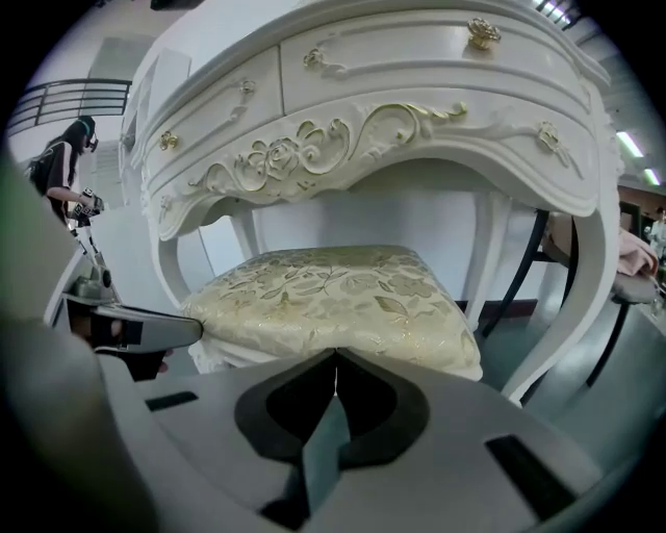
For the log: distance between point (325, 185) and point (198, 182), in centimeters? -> 18.9cm.
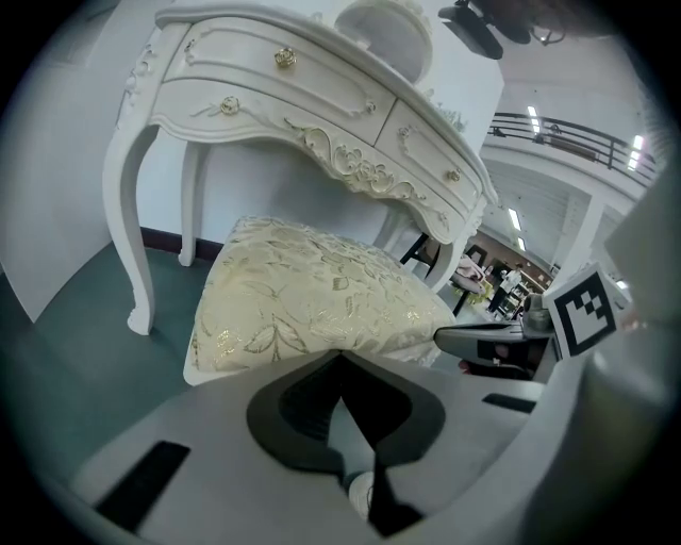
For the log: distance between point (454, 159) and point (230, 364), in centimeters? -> 53.3cm.
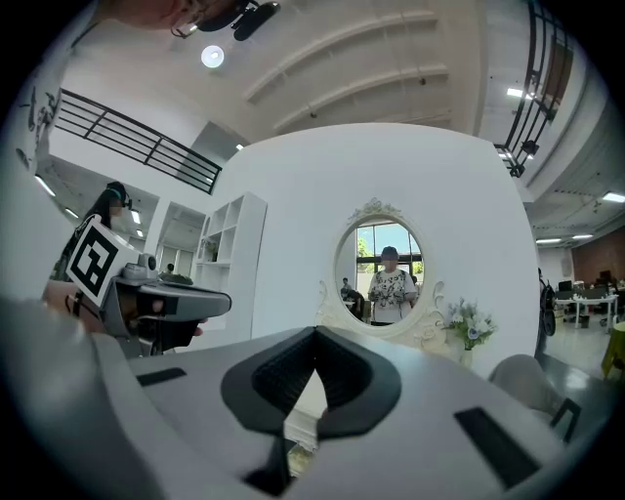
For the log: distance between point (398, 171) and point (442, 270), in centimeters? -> 74.3cm.
